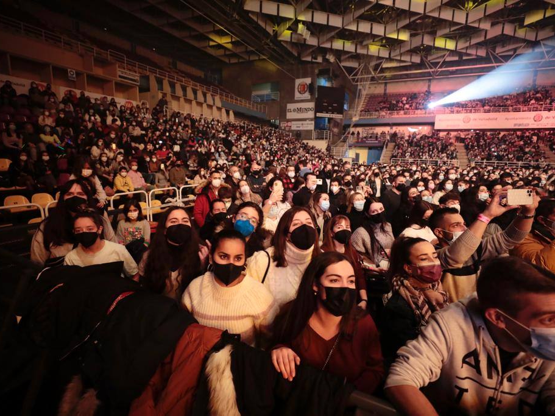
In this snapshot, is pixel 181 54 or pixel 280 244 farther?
pixel 181 54

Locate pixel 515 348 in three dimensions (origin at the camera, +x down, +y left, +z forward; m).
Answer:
(0.59, -1.00, 1.18)

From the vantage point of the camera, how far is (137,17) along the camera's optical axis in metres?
19.2

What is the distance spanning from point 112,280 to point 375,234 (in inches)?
123

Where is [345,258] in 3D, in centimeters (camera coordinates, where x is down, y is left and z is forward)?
(31, -42, 168)

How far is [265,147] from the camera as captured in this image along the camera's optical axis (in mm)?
20650

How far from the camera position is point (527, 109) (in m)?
24.5

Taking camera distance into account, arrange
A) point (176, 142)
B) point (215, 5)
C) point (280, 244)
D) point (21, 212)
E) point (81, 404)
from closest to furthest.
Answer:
point (81, 404)
point (280, 244)
point (21, 212)
point (176, 142)
point (215, 5)

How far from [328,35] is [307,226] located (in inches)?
911

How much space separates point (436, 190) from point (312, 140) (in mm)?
22703

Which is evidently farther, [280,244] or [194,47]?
[194,47]

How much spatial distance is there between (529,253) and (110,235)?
13.8 feet

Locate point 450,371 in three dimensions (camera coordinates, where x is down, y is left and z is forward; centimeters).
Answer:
(76, -80, 127)

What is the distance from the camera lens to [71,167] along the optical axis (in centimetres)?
697

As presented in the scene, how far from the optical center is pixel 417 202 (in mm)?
3523

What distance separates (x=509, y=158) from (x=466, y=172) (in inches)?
443

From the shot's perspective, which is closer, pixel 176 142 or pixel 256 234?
pixel 256 234

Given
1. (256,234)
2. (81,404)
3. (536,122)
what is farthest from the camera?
(536,122)

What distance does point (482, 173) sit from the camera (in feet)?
48.6

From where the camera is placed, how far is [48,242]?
257 cm

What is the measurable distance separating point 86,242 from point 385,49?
29071 mm

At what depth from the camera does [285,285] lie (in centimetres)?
222

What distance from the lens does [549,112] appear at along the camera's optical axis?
919 inches
